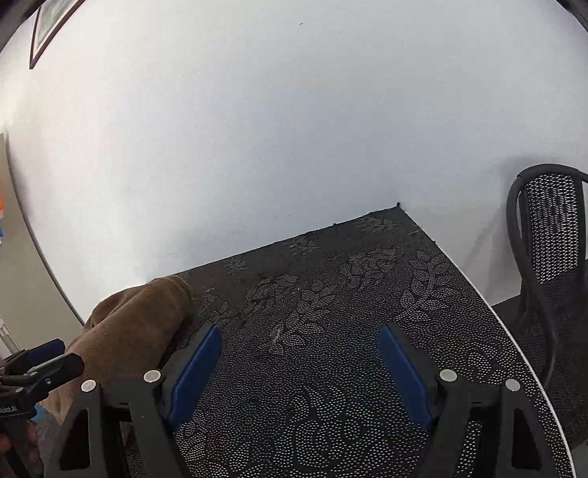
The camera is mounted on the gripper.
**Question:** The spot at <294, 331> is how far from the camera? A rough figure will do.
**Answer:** 28 cm.

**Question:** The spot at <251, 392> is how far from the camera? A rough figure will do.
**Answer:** 21 cm.

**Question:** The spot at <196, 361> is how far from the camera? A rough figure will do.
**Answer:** 8 cm.

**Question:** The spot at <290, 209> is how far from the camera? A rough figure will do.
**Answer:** 56 cm.

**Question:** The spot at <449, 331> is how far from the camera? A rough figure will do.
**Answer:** 19 cm.

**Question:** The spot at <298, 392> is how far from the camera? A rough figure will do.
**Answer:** 19 cm.

